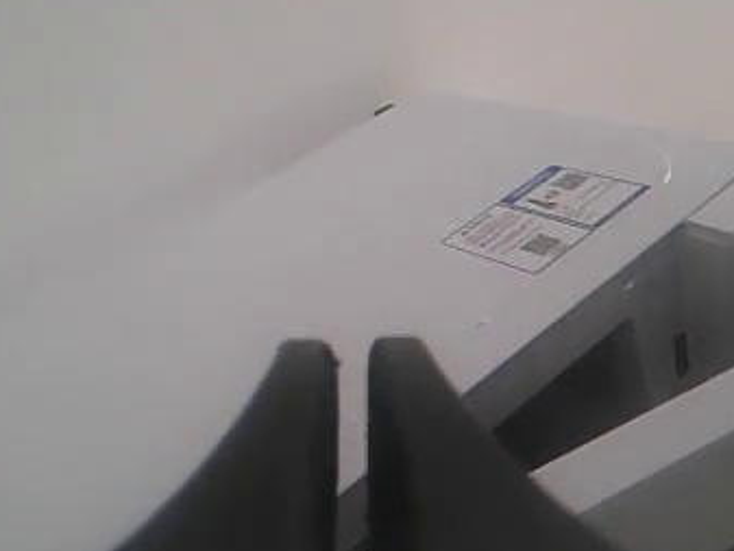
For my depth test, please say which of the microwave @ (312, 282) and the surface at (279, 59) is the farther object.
surface at (279, 59)
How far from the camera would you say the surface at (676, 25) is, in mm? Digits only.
971
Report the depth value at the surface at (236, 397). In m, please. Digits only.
0.504
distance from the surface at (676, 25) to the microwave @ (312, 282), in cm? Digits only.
55.4
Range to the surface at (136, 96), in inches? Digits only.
25.8
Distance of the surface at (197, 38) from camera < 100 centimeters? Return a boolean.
True
